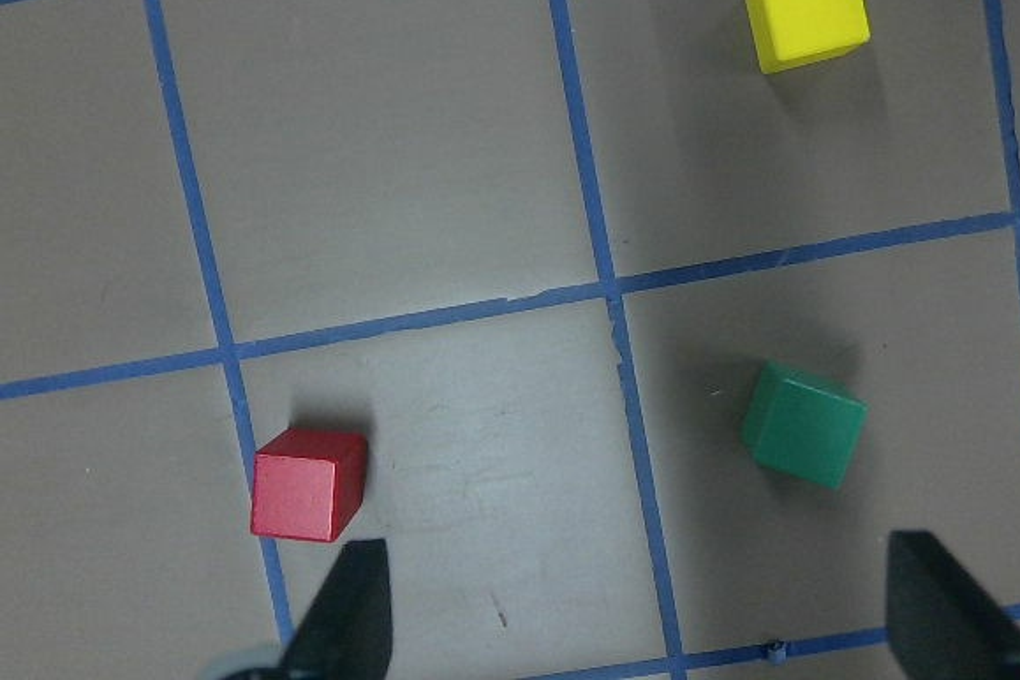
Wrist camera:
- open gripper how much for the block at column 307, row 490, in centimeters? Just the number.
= 6.2
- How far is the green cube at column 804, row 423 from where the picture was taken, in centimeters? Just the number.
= 44.2
